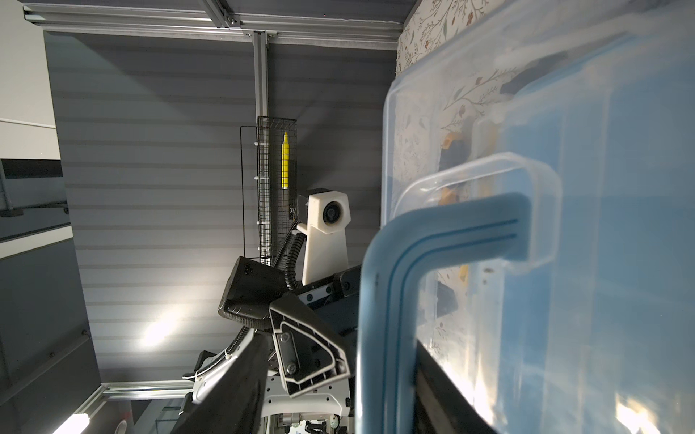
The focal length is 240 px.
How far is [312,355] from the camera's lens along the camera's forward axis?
175mm

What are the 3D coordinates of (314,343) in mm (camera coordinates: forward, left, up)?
(176, 15, -89)

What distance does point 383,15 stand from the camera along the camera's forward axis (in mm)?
615

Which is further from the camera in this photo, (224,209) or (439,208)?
(224,209)

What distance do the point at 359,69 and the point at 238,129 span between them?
380mm

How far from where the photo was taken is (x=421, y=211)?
0.212 feet

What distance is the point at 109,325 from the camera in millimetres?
761

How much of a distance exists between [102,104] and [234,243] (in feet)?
1.622

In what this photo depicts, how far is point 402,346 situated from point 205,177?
2.511ft

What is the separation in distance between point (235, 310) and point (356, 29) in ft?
2.283

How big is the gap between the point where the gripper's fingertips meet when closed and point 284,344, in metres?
0.099

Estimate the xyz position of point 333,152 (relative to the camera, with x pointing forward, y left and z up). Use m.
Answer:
(0.722, 0.004, 0.166)

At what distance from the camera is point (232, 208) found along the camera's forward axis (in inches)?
28.51

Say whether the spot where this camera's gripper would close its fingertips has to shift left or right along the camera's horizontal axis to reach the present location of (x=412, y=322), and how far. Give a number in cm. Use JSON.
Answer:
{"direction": "right", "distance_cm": 2.1}

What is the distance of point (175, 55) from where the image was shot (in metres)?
0.654

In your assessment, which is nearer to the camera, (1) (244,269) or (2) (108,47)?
(1) (244,269)

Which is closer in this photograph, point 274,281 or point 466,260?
point 466,260

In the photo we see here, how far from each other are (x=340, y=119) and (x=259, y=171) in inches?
10.69

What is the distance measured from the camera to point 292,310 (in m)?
0.176

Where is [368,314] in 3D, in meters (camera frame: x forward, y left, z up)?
(0.062, -0.008, -0.024)

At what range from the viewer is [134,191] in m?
0.703

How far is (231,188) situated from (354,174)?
14.41 inches

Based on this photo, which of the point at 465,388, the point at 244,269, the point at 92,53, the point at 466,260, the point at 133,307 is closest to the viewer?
the point at 466,260

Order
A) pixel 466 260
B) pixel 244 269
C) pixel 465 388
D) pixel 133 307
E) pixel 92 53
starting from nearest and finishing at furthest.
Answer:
1. pixel 466 260
2. pixel 465 388
3. pixel 244 269
4. pixel 92 53
5. pixel 133 307

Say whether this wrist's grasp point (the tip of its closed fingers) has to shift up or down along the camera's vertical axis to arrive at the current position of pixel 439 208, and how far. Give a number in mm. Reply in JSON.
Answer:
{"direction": "up", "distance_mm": 51}

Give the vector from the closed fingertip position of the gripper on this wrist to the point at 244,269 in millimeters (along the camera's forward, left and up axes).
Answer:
(165, 95, -7)

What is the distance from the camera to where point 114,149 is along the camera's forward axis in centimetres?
68.3
